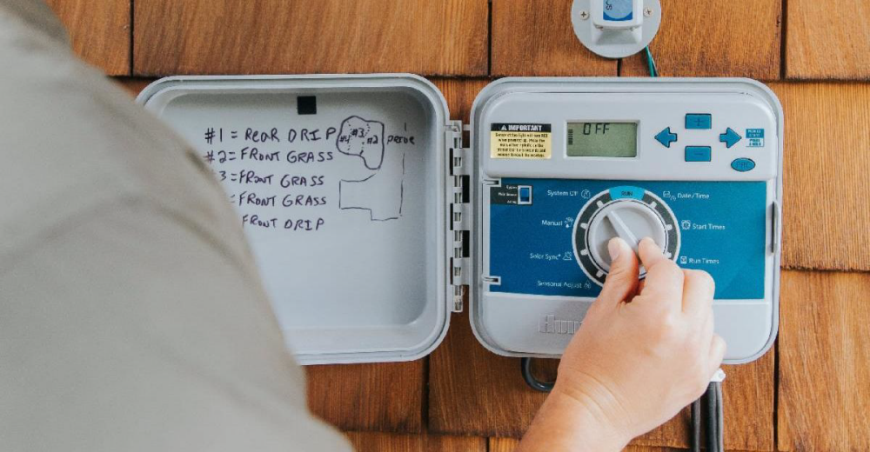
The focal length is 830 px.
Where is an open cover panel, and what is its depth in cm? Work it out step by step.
Location: (331, 200)
Edges: (250, 77), (430, 351)
Apparent size = √((430 - 250)² + (351 - 77)²) = 328 px
Real size ≈ 27.9 cm
Distance from the camera = focal length × real size / apparent size = 830 × 27.9 / 328 = 70.6 cm
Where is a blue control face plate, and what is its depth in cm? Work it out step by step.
Location: (692, 207)
Edges: (491, 235), (763, 233)
Apparent size = √((763 - 491)² + (235 - 233)²) = 272 px
Real size ≈ 20.9 cm
Distance from the camera = focal length × real size / apparent size = 830 × 20.9 / 272 = 63.8 cm
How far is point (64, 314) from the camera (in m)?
0.314
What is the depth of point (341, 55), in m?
0.698
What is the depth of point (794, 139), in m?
0.673
